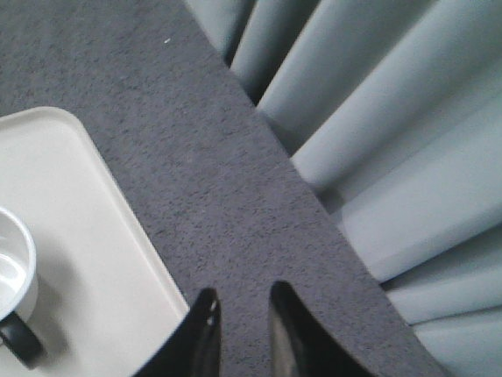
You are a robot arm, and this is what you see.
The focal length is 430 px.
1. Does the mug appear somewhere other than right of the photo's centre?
yes
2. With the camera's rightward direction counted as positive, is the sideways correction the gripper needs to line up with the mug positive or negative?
negative
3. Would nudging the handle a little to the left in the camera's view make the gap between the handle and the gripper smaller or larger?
larger
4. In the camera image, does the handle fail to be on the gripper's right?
yes
